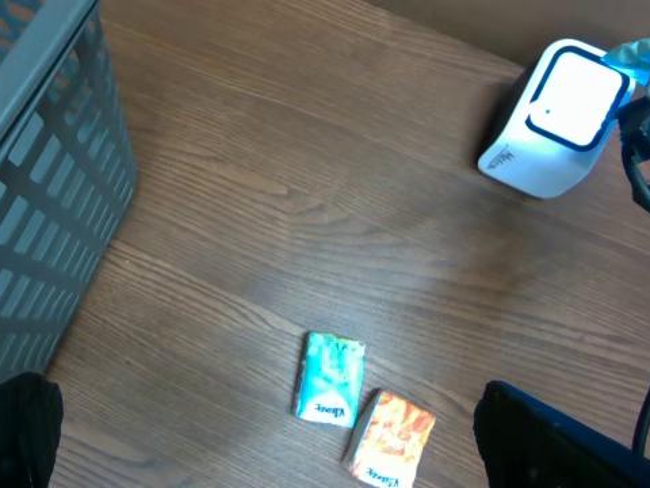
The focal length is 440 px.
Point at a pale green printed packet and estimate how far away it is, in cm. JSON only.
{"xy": [333, 365], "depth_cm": 38.7}
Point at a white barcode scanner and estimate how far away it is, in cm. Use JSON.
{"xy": [553, 124], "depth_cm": 41.0}
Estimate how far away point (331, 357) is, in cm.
39.0
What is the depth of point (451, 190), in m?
0.463
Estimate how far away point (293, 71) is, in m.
0.488
